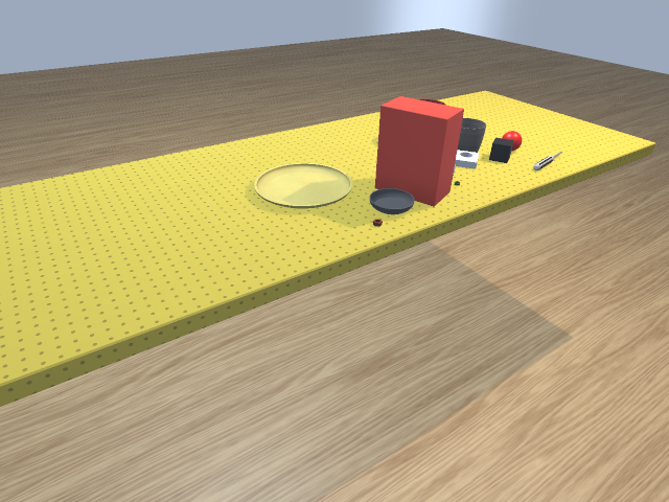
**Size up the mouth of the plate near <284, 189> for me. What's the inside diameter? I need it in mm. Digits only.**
168

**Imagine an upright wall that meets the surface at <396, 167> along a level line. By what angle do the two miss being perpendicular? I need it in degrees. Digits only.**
90

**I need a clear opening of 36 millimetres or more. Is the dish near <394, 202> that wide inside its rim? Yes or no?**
Yes

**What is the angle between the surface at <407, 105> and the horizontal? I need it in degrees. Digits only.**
1

